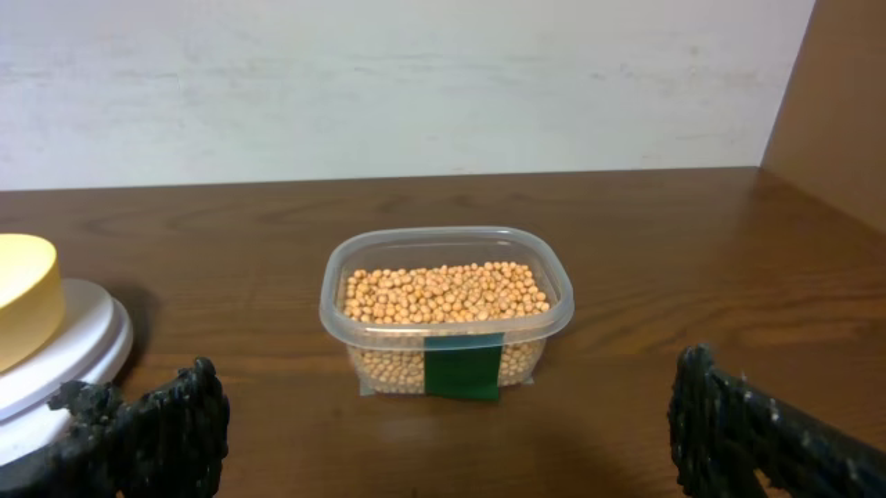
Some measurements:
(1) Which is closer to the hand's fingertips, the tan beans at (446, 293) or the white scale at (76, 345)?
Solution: the tan beans
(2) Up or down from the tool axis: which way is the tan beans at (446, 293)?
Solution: down
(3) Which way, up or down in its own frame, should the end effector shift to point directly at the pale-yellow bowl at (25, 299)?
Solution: down
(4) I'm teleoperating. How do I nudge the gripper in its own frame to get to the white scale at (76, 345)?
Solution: left: 236 mm, down: 107 mm and forward: 163 mm
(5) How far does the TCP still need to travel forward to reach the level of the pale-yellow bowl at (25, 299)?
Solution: roughly 150 mm
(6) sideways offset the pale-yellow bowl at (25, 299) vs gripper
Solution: left: 243 mm
